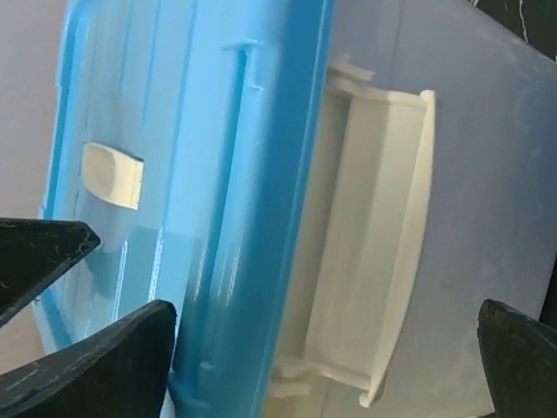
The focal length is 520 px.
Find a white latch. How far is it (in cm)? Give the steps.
Location: (370, 255)
Opposite edges: (334, 380), (387, 91)
Size in the image = sqrt((387 - 334)**2 + (380 - 91)**2) = 294 px
Actual size ~ 8.4 cm
Distance from the camera = focal length * actual size / size in the image = 520 * 8.4 / 294 = 14.9 cm
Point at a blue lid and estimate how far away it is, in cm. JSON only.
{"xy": [192, 60], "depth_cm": 15.5}
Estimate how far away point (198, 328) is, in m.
0.13
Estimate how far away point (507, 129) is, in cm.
20.4
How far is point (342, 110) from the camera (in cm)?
14.6
